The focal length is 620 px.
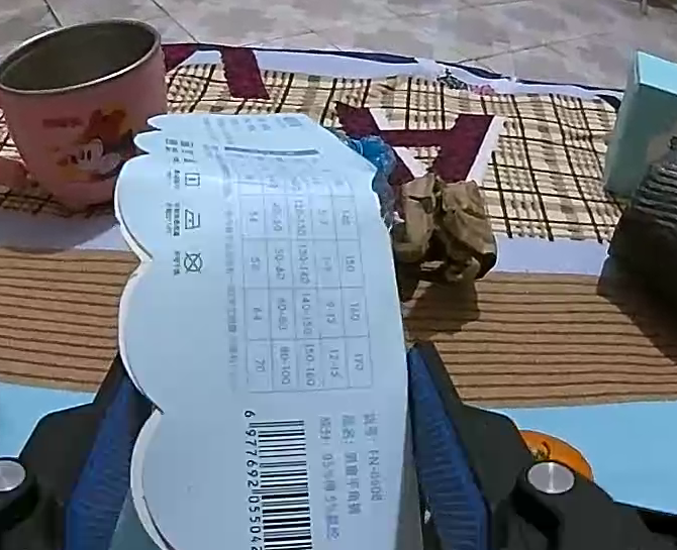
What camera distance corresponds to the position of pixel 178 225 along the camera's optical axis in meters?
0.114

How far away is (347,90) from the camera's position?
380 millimetres

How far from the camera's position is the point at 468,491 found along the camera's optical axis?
0.082 m

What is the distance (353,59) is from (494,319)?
0.757 ft

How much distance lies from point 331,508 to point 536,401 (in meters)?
0.141

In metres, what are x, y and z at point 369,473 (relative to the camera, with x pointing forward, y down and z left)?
(0.112, 0.037, -0.006)

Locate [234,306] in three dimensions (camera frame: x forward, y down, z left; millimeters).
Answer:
(111, 6, 18)

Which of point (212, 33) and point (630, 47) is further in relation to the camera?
point (630, 47)

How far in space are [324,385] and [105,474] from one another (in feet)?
0.140

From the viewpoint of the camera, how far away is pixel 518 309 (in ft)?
0.854

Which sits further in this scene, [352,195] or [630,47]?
[630,47]

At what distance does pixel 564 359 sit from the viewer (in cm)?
24.2

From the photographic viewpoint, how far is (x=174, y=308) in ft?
0.355

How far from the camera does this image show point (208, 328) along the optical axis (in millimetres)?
109

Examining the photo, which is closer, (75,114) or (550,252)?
(75,114)

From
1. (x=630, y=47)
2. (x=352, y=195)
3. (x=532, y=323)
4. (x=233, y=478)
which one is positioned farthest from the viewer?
(x=630, y=47)

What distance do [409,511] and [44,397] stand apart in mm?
149

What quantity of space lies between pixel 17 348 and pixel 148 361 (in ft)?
0.475

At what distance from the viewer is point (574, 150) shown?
0.359 metres

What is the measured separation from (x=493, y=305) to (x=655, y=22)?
7.655 feet

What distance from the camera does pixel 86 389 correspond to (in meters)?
0.210

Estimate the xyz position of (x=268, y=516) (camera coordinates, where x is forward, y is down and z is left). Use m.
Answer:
(0.105, 0.043, 0.012)

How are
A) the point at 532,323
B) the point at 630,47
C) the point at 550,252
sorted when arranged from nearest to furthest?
1. the point at 532,323
2. the point at 550,252
3. the point at 630,47
